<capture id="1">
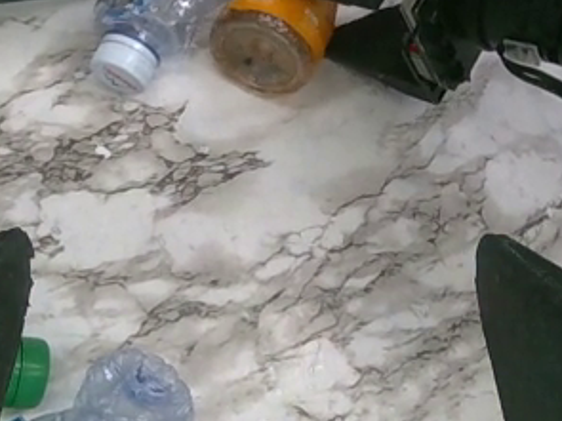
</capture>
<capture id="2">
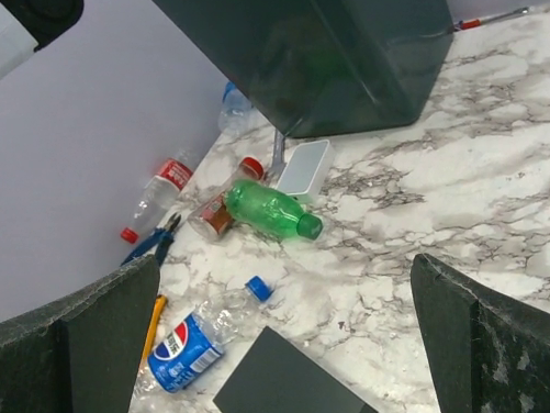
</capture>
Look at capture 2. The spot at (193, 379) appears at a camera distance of 529 mm.
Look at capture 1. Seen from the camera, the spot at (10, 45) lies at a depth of 398 mm.
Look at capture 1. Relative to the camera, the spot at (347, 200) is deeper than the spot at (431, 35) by 64 mm.
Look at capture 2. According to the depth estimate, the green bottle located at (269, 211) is 578 mm from the camera.
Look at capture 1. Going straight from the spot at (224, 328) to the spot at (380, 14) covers 203 mm.
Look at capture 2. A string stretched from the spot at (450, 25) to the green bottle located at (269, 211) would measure 396 mm.
